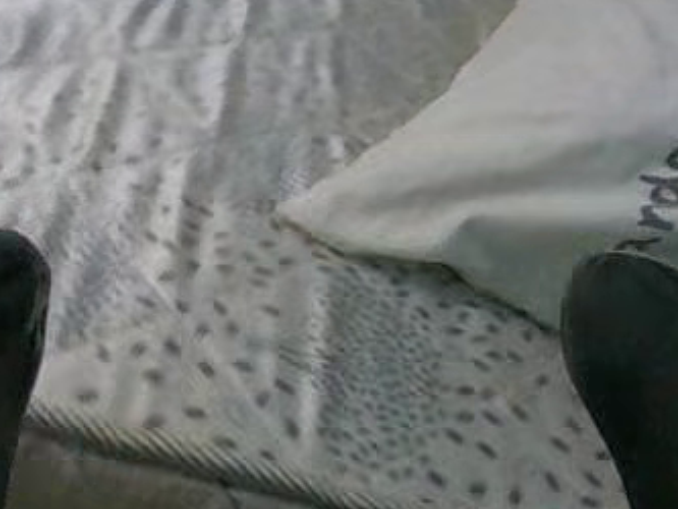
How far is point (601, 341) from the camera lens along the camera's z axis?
0.325 ft

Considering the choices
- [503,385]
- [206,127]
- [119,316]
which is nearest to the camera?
[119,316]

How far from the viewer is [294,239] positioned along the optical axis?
0.428 m

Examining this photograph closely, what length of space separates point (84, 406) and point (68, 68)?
24.9 centimetres

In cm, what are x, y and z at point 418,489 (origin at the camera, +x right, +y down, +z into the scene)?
(3.1, 9.4, 33.9)

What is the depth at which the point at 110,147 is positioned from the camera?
437 mm

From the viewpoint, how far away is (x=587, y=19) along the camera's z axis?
0.466 m

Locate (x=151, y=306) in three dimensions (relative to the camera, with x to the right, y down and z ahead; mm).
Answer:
(-83, 23, 362)

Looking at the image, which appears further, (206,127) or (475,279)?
(206,127)

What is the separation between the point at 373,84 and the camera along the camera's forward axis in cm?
58.9

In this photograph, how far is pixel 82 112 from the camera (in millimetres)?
453

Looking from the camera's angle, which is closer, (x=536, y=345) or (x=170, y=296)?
(x=170, y=296)

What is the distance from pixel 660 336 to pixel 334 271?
33.3 cm

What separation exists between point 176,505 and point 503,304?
0.210m

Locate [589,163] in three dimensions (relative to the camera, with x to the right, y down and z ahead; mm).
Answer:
(116, -42, 397)

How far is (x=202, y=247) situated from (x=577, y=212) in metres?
0.177

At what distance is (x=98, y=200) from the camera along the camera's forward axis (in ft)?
1.321

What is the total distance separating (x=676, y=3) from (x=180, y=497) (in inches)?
14.31

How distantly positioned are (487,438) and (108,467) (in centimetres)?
16.3

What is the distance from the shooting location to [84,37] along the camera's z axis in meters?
0.515

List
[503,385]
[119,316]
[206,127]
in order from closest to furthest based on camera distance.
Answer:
1. [119,316]
2. [503,385]
3. [206,127]

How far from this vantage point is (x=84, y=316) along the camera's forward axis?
0.346m

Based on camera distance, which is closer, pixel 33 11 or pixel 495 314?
pixel 495 314
